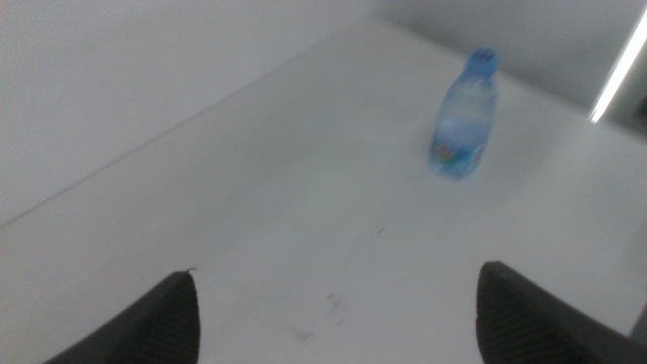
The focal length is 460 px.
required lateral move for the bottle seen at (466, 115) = Right
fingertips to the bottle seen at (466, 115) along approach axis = 40.4 centimeters
